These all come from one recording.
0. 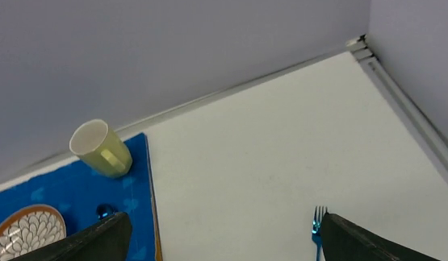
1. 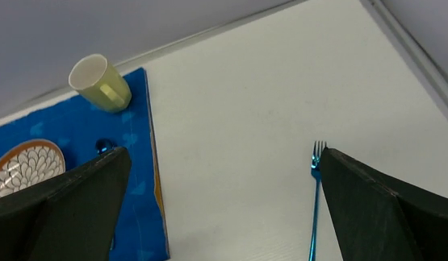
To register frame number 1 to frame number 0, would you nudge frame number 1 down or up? Down
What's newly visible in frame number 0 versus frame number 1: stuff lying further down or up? Up
